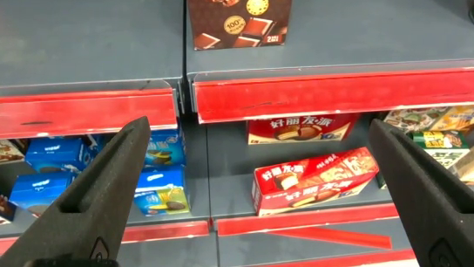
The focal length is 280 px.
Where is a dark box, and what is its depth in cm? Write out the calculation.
Position in the image: (238, 10)
Edges: (189, 14), (289, 14)
Size in the image = 289 - 189 = 100 px
True size ≈ 10.3 cm
Distance from the camera = focal length * true size / size in the image = 280 * 10.3 / 100 = 28.8 cm
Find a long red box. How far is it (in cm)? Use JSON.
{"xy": [317, 180], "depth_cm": 56.6}
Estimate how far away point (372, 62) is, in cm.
30.2
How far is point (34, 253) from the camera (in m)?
0.065
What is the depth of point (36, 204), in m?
0.493
